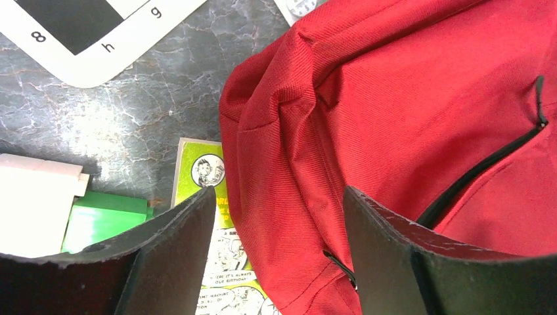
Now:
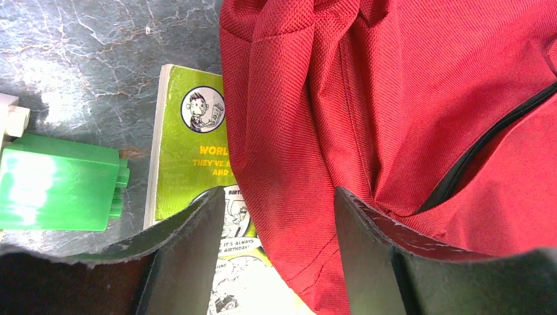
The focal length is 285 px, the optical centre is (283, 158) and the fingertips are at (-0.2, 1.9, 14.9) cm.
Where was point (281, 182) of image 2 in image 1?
[268, 226]
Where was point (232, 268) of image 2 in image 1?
[233, 296]
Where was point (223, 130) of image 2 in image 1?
[223, 185]
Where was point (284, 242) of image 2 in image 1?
[276, 275]
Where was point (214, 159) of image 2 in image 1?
[217, 207]
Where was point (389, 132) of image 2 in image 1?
[359, 184]
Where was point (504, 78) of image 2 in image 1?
[480, 127]
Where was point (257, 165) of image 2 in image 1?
[248, 214]
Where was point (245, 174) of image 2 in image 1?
[241, 219]
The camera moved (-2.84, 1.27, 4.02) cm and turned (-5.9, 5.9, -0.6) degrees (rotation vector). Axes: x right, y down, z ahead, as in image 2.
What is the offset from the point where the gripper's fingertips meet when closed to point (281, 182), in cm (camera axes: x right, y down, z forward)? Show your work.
Match in image 1: (268, 226)
Lens distortion: small
Corrected for the turn = (268, 226) rotated by (5.9, -5.9, 0.6) degrees = (238, 196)
Shift in x = 238 − 281 = -43 px
Pixels from centre = 238 − 283 = -45 px
Depth = (focal length × move right − pixels from centre × move ahead) ÷ shift = (285 × (-2.84) − (-45) × 4.02) ÷ (-43) = (-809.4 − (-180.9)) ÷ (-43) = -628.5 ÷ (-43) = 14.6 cm
Right of the camera = (x − centre x) × depth ÷ focal length = (281 − 283) × 14.6 ÷ 285 = -0.1 cm
Down from the camera = (y − centre y) × depth ÷ focal length = (182 − 158) × 14.6 ÷ 285 = 1.2 cm
Offset = (right, down, depth) − fingertips = (-0.1, 1.2, 14.6) − (-0.2, 1.9, 14.9) = (0.1, -0.7, -0.3) cm
Between the fingers? yes
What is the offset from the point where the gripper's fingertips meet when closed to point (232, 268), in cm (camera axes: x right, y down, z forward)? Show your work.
Match in image 1: (233, 296)
Lens distortion: small
Corrected for the turn = (233, 296) rotated by (5.9, -5.9, 0.6) degrees = (204, 263)
Shift in x = 204 − 232 = -28 px
Pixels from centre = 204 − 283 = -79 px
Depth = (focal length × move right − pixels from centre × move ahead) ÷ shift = (285 × (-2.84) − (-79) × 4.02) ÷ (-28) = (-809.4 − (-317.58)) ÷ (-28) = -491.82 ÷ (-28) = 17.6 cm
Right of the camera = (x − centre x) × depth ÷ focal length = (232 − 283) × 17.6 ÷ 285 = -3.1 cm
Down from the camera = (y − centre y) × depth ÷ focal length = (268 − 158) × 17.6 ÷ 285 = 6.8 cm
Offset = (right, down, depth) − fingertips = (-3.1, 6.8, 17.6) − (-0.2, 1.9, 14.9) = (-2.9, 4.9, 2.7) cm
Between the fingers? no
